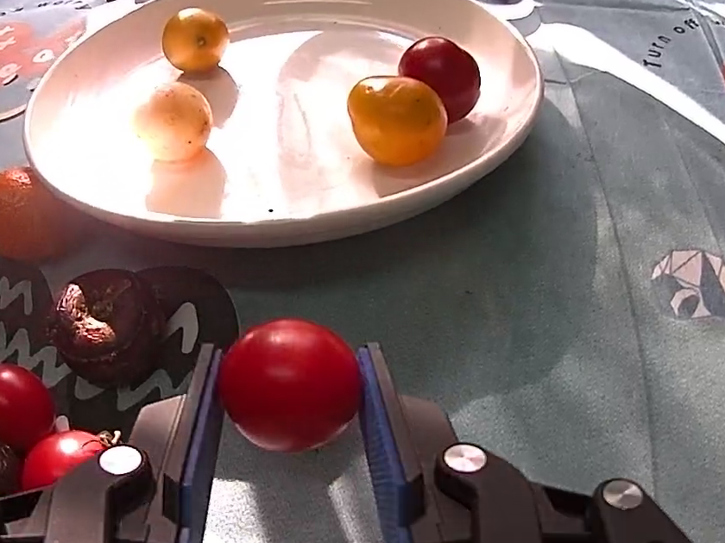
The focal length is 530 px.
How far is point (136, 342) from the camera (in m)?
0.167
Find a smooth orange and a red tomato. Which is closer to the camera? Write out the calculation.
Smooth orange: at (394, 112), depth ≈ 19.9 cm
Red tomato: at (289, 388), depth ≈ 10.4 cm
Comparison: 10.4 < 19.9
Answer: red tomato
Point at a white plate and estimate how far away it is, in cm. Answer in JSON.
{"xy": [284, 174], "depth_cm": 22.5}
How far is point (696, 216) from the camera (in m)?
0.174
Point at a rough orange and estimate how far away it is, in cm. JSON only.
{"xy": [25, 221], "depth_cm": 20.0}
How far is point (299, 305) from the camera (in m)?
0.186
